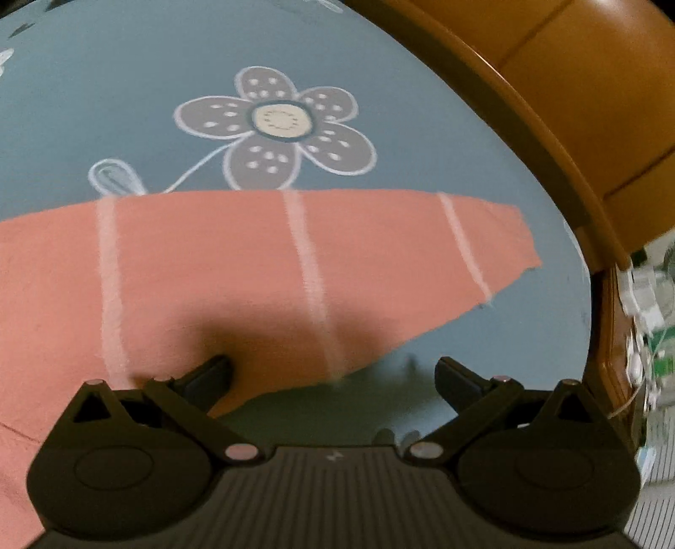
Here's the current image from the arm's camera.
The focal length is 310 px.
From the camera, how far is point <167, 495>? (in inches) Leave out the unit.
1.7

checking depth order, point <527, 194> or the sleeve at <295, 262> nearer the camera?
sleeve at <295, 262>

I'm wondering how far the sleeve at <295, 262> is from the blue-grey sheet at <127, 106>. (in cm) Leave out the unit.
17.7

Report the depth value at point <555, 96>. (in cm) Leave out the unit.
29.8

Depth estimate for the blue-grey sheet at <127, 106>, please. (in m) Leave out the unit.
0.167

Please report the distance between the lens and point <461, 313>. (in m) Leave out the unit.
0.220

